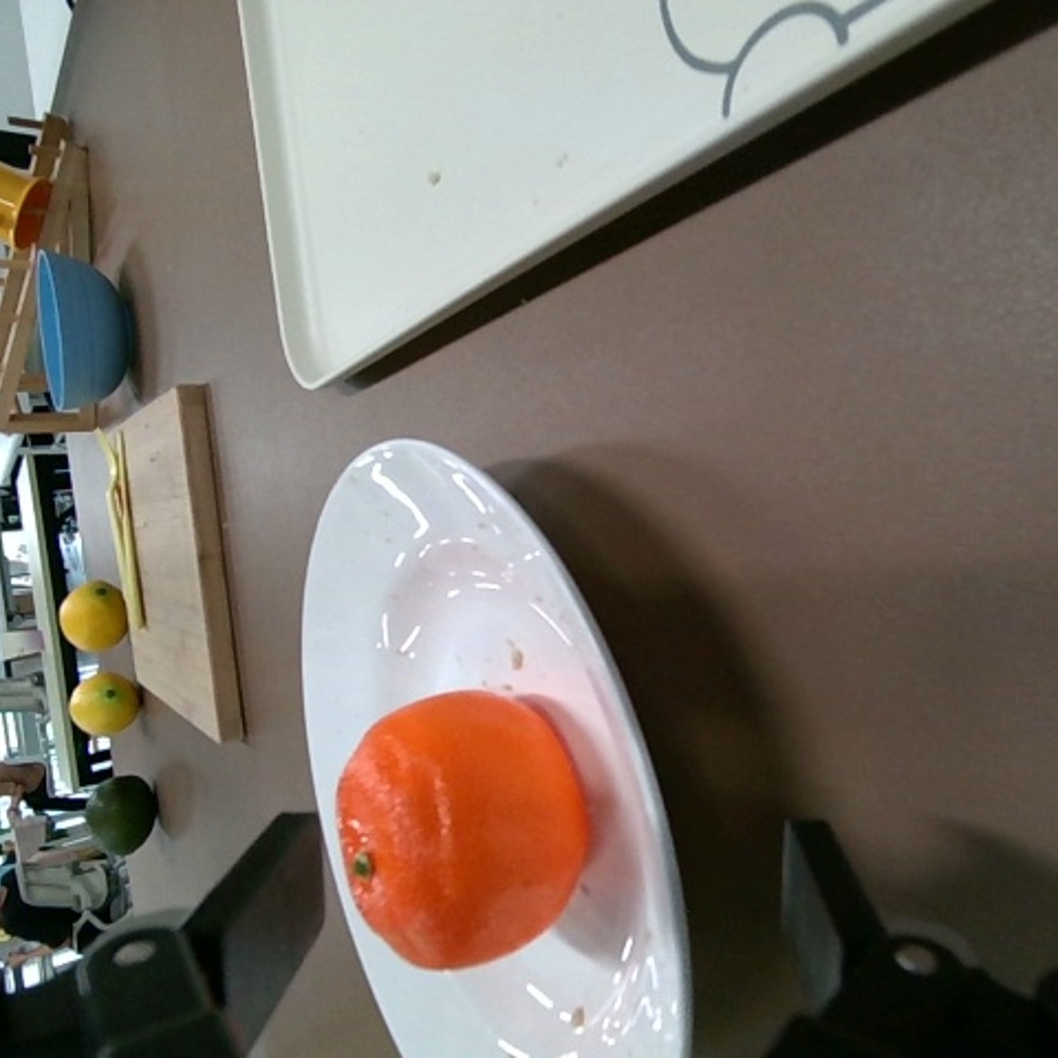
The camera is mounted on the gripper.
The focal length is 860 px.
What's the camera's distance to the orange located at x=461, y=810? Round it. 21 centimetres
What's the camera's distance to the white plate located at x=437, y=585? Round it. 28 centimetres
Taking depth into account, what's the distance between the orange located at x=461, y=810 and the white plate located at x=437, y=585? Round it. 9 centimetres
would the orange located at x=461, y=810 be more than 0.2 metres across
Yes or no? no
